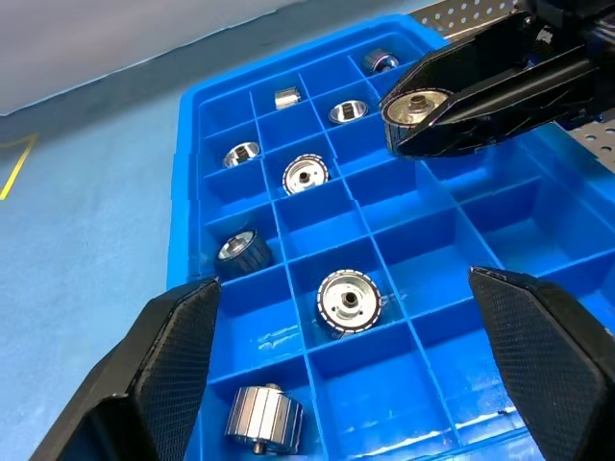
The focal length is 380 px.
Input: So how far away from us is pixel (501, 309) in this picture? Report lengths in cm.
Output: 9.0
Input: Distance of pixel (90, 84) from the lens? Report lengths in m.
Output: 0.583
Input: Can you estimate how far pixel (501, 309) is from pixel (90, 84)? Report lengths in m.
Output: 0.676
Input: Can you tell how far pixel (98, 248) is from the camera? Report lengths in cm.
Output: 34.5
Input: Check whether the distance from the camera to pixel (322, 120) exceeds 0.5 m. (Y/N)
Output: N.
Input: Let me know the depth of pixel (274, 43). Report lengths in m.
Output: 0.524
